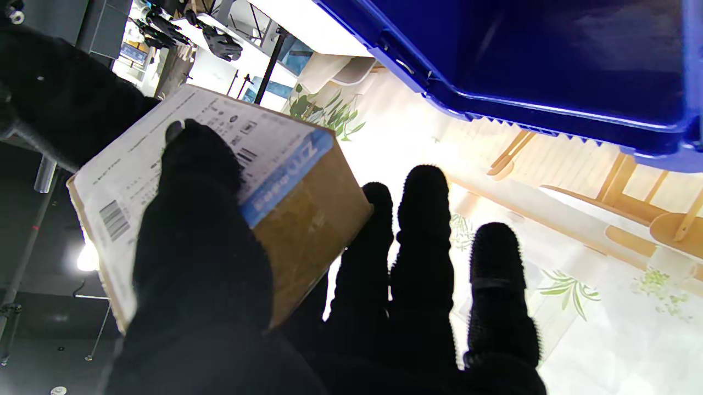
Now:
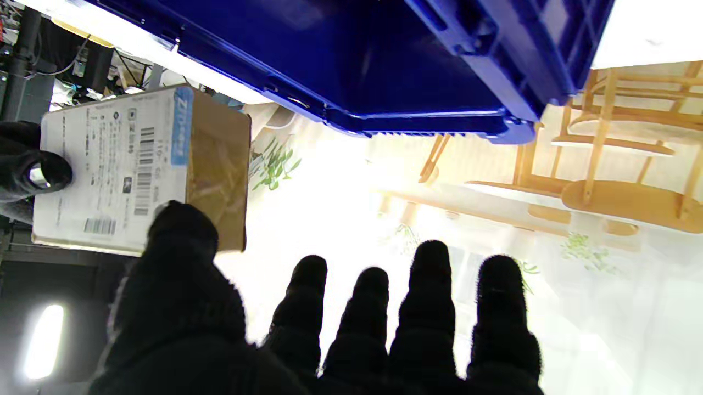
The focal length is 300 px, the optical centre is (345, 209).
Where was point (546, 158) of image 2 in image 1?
[645, 179]
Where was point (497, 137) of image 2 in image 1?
[653, 157]
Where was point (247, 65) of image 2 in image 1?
[364, 14]
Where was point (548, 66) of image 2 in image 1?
out of view
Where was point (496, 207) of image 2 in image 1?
[568, 220]
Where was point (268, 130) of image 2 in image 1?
[333, 85]
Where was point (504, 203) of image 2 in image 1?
[579, 218]
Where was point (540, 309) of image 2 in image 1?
[588, 336]
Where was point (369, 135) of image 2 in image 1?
[470, 118]
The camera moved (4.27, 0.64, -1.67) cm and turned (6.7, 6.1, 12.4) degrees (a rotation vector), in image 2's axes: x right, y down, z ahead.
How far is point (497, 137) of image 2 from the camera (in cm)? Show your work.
Match in image 1: (653, 157)
Lens distortion: small
With the camera's turn undone = (653, 157) rotated by (-6.7, -6.1, -12.4) degrees = (576, 141)
Shift in x = 576 - 497 = 79 px
Pixels from centre = 576 - 345 = 231 px
Depth = (focal length * move right - pixels from centre * move ahead) / shift = (300 * 4.27 - 231 * (-1.67)) / 79 = (1281 - (-385.77)) / 79 = 1666.77 / 79 = 21.1 cm
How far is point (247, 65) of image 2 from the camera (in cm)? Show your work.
Match in image 1: (364, 14)
Lens distortion: small
With the camera's turn undone = (364, 14) rotated by (-6.7, -6.1, -12.4) degrees = (296, 63)
Shift in x = 296 - 247 = 49 px
Pixels from centre = 296 - 345 = -49 px
Depth = (focal length * move right - pixels from centre * move ahead) / shift = (300 * 4.27 - (-49) * (-1.67)) / 49 = (1281 - 81.83) / 49 = 1199.17 / 49 = 24.5 cm
